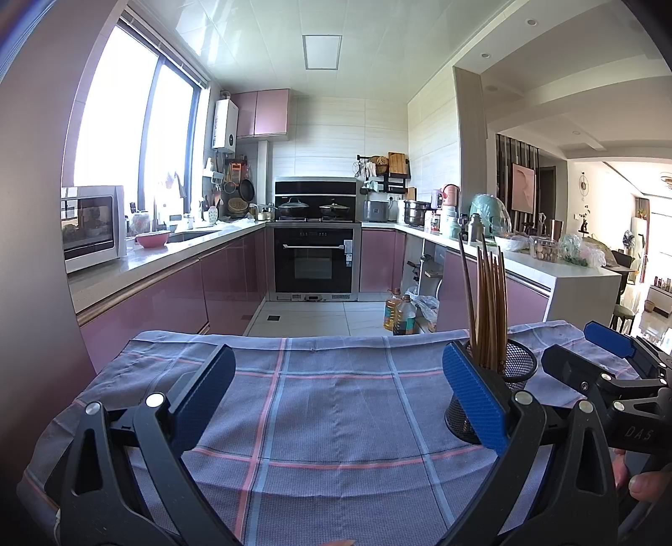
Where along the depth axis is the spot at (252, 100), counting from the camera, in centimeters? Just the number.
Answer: 230.3
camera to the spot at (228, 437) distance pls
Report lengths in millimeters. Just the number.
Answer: 219
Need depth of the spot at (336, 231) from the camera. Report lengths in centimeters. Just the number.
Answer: 244.5
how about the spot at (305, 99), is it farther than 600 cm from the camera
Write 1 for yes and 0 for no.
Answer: 0
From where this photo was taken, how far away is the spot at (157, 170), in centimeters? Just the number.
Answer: 151.2
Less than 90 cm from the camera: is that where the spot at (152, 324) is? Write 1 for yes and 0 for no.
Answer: 1
